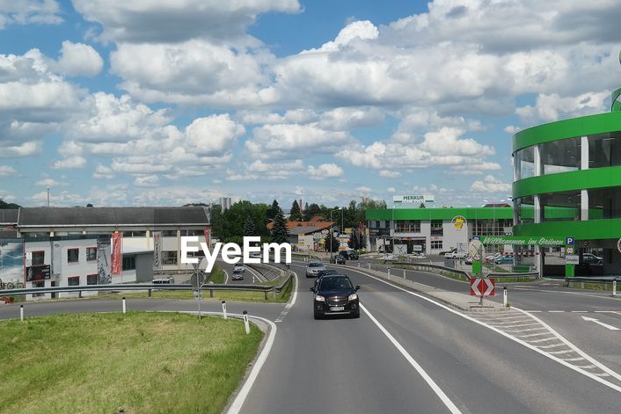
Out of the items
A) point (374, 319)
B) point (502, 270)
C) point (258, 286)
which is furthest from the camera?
point (502, 270)

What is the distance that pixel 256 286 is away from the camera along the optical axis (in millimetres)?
44010

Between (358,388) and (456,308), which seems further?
(456,308)

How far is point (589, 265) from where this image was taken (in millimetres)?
70658

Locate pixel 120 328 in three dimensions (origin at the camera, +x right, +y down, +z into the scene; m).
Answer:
(-8.10, 5.19, 31.44)

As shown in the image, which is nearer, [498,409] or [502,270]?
[498,409]

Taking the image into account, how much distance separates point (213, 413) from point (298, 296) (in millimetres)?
36065

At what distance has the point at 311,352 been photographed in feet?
65.8

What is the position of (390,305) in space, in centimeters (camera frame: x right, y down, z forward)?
(399, 490, 3640)

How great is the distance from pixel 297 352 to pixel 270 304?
69.3ft

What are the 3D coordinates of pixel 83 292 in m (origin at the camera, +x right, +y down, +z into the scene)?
(-16.84, 6.37, 54.95)

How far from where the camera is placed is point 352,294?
30407 millimetres

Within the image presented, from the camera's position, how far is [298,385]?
14610mm

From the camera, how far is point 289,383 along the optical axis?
14.9 meters

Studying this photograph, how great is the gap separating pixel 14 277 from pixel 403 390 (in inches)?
2545

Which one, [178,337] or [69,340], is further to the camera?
[69,340]

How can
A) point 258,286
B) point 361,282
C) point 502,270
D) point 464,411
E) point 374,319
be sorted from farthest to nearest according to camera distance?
point 502,270
point 361,282
point 258,286
point 374,319
point 464,411

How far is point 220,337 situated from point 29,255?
51562 mm

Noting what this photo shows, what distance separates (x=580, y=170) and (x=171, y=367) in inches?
2017

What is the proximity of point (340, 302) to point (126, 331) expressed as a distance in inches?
348

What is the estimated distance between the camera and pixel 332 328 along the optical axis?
26.7 meters

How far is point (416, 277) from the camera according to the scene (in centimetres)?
6715

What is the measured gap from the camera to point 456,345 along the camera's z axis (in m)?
20.5
